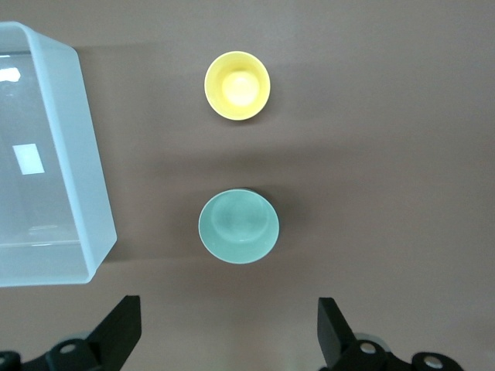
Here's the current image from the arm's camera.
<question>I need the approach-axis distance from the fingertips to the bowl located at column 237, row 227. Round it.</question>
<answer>~33 cm</answer>
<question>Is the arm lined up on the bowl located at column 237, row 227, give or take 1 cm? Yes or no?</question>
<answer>no</answer>
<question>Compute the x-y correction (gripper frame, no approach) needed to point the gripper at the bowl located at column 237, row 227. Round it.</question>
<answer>1 cm left / 3 cm down</answer>
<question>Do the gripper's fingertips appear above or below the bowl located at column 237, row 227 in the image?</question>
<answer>below</answer>
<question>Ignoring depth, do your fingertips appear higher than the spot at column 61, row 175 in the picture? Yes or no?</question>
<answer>no</answer>
